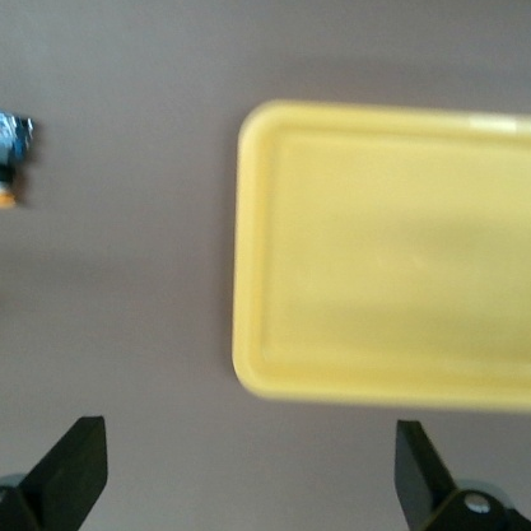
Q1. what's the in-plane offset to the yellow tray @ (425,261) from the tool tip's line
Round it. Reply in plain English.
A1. You point straight at the yellow tray after moving 6 inches to the right and 1 inch up.

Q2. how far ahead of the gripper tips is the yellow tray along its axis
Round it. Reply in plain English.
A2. Moving straight along its axis, the tool tip reaches the level of the yellow tray after 12 inches.

